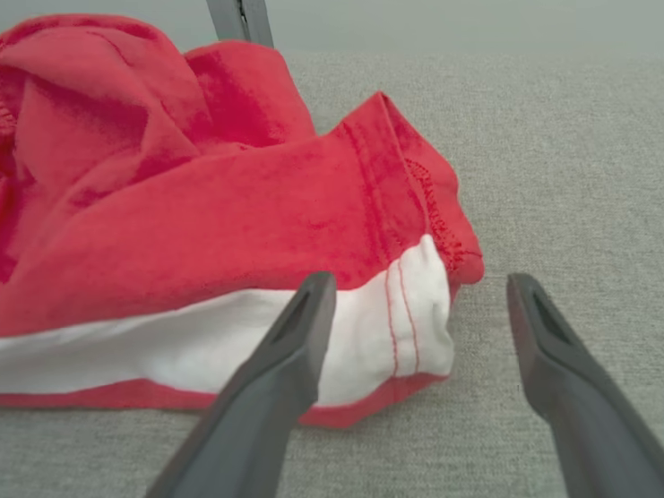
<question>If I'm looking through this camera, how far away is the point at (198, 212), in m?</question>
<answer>roughly 0.134 metres</answer>
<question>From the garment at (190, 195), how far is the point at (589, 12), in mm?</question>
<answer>roughly 633 millimetres</answer>
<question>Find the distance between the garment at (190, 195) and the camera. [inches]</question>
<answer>roughly 5.4 inches</answer>
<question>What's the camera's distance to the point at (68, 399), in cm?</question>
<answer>roughly 15.0 centimetres</answer>
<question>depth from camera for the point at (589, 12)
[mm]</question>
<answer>roughly 539 millimetres</answer>
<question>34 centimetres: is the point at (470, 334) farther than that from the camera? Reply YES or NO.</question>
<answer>NO</answer>
